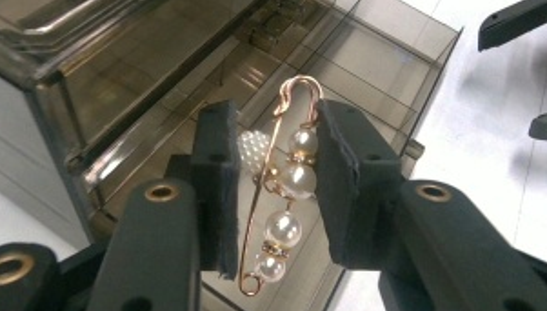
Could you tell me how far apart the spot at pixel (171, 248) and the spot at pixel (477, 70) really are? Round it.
approx 28 centimetres

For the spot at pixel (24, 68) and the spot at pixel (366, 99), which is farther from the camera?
the spot at pixel (366, 99)

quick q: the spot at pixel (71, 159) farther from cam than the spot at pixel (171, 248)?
Yes.

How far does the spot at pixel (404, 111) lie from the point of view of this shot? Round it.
Around 25 centimetres.

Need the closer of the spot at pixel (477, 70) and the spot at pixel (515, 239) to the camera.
It's the spot at pixel (515, 239).

